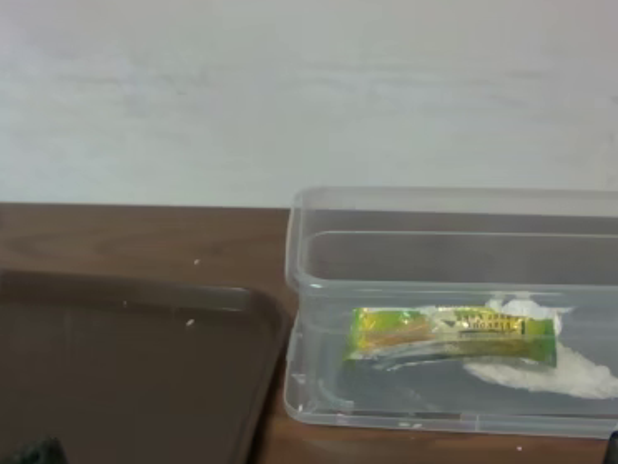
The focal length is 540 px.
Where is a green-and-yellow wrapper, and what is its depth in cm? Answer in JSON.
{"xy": [437, 331], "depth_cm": 34.2}
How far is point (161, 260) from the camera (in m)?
0.510
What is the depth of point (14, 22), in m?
0.526
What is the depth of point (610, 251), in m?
0.402
